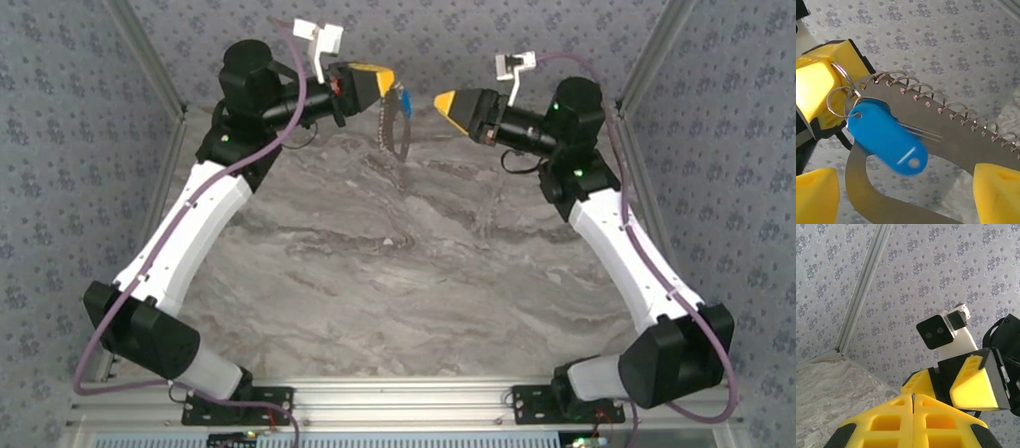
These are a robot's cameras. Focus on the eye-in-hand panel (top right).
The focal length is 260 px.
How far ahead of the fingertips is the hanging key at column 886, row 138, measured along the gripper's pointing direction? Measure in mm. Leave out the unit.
42
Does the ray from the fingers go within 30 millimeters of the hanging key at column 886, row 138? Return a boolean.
true
